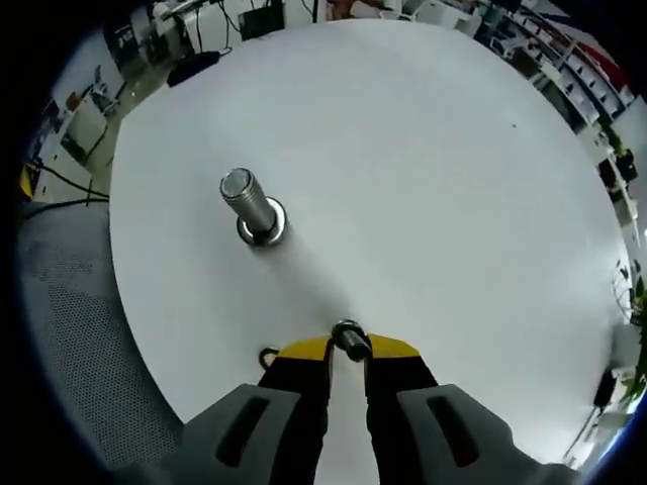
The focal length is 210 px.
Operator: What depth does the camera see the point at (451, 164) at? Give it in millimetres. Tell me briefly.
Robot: Roughly 187 mm from the viewpoint.
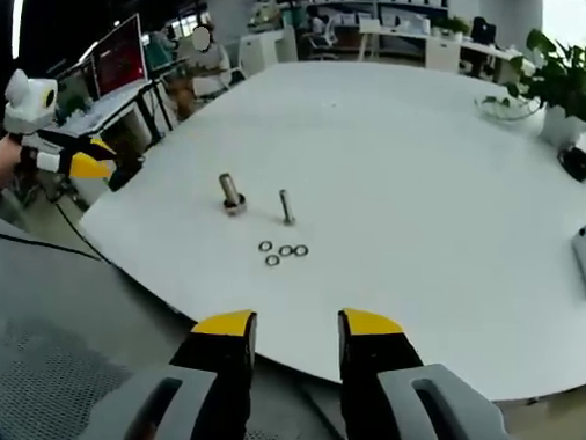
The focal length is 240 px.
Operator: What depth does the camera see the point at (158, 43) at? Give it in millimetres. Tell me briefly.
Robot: Roughly 1474 mm from the viewpoint.
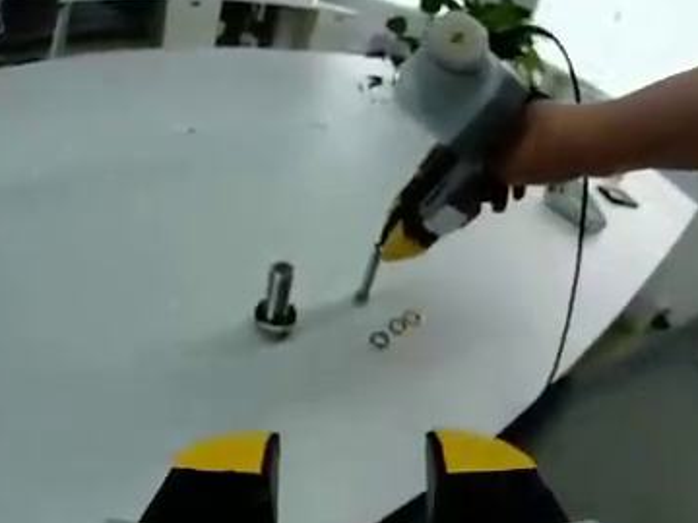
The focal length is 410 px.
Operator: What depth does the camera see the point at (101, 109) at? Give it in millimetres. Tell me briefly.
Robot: Roughly 612 mm from the viewpoint.
